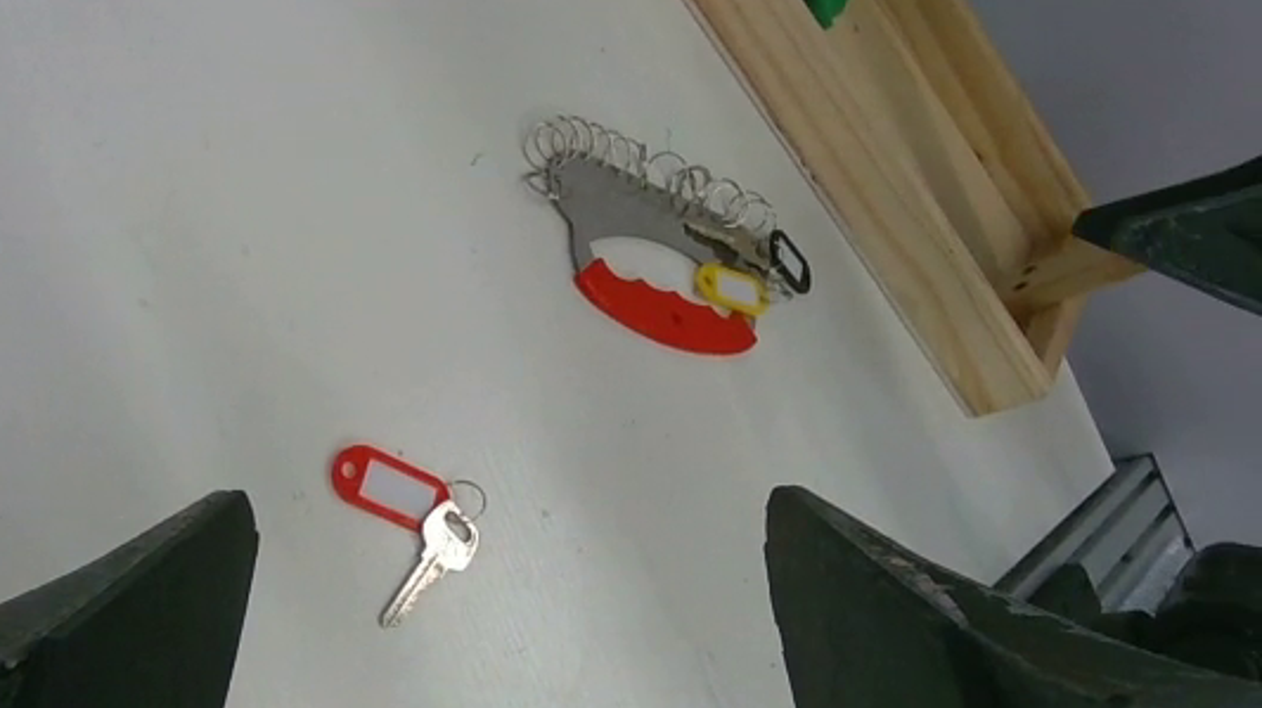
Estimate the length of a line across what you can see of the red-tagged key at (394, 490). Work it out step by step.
True size ≈ 4.1 cm
Edges: (335, 464), (435, 508)
Size in the image = √((435 - 335)² + (508 - 464)²) = 109 px
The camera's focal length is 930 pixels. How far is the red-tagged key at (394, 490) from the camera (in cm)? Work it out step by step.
Depth = focal length × true size / size in the image = 930 × 4.1 / 109 = 35.0 cm
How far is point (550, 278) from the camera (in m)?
0.414
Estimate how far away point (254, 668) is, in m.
0.288
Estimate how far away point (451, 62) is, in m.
0.418
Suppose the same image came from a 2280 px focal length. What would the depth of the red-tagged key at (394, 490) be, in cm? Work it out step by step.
Depth = focal length × true size / size in the image = 2280 × 4.1 / 109 = 85.8 cm
